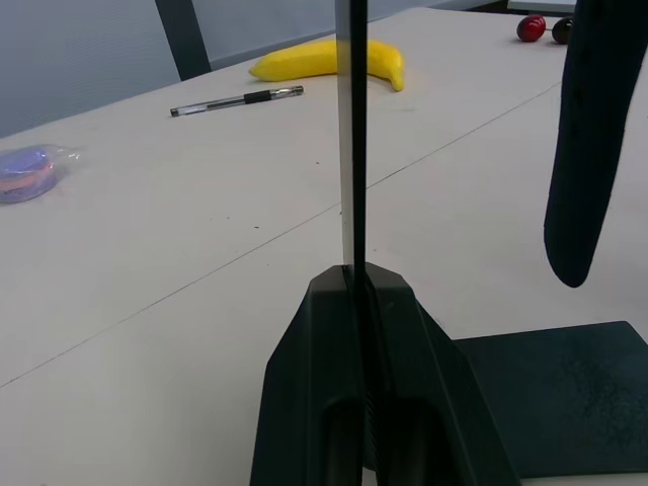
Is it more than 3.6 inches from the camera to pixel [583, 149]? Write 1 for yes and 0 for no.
0
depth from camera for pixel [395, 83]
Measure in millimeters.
The camera is 399 millimeters from pixel [395, 83].
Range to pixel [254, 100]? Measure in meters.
Roughly 0.431 meters from the viewpoint.
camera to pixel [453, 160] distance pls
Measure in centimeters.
27.9 centimeters from the camera.
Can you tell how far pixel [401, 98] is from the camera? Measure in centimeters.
I'd estimate 38.3 centimeters.
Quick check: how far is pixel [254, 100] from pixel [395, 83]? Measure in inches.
roughly 5.9 inches
